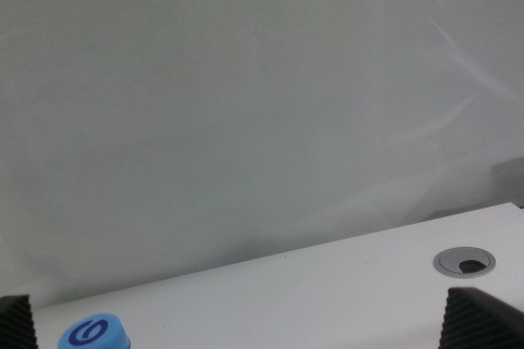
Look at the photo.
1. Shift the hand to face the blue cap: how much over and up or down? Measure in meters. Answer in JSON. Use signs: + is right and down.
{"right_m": -0.065, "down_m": 0.068}
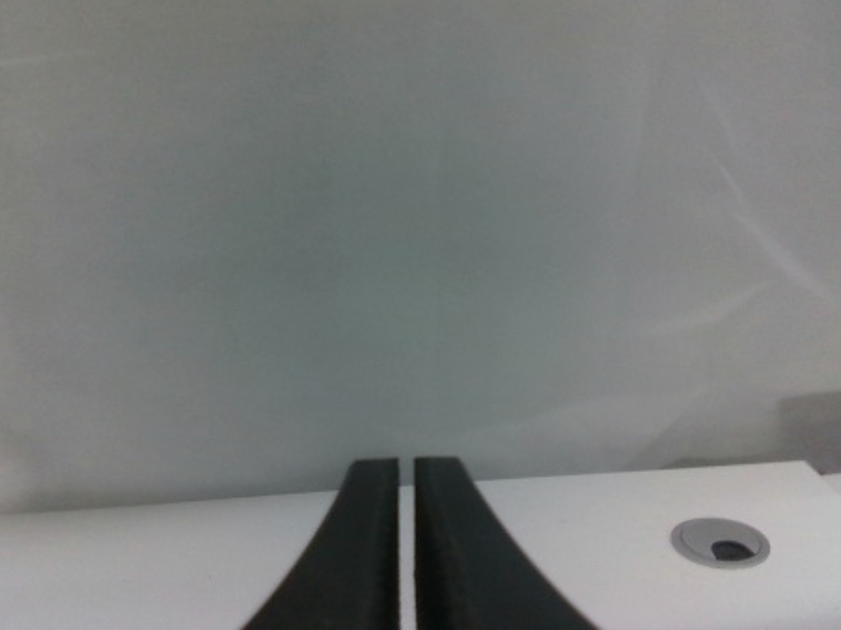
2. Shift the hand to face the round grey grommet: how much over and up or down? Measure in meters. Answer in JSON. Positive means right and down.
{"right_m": 0.196, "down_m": 0.239}
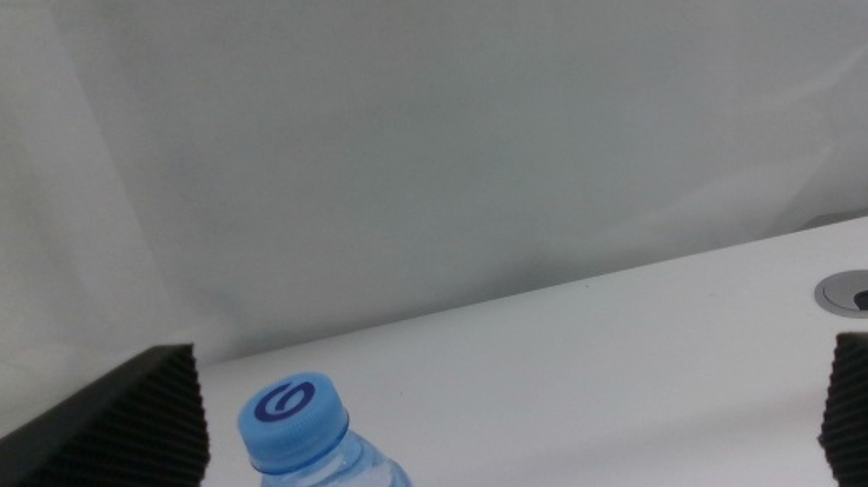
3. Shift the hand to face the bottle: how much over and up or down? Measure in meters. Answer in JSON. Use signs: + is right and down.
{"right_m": -0.059, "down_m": 0.079}
